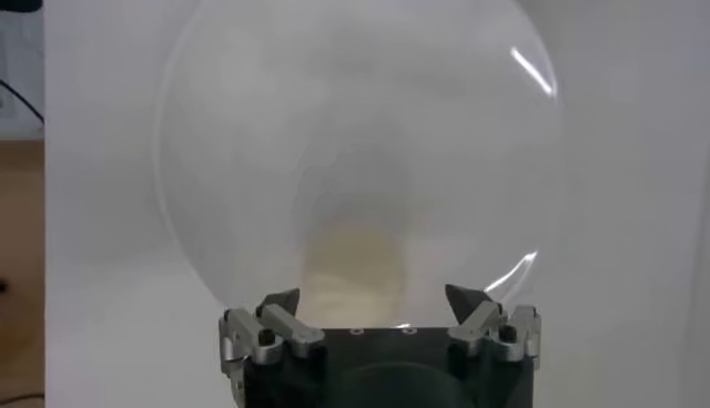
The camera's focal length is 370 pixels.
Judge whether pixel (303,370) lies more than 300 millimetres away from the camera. No.
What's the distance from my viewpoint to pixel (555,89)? I'd estimate 291 millimetres.
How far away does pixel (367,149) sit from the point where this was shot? Pixel (367,149) sits about 286 millimetres away.
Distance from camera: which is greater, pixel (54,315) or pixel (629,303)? My answer is pixel (629,303).
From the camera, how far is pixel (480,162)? Depth: 305 millimetres.
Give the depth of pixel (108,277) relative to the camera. 257 millimetres, roughly.
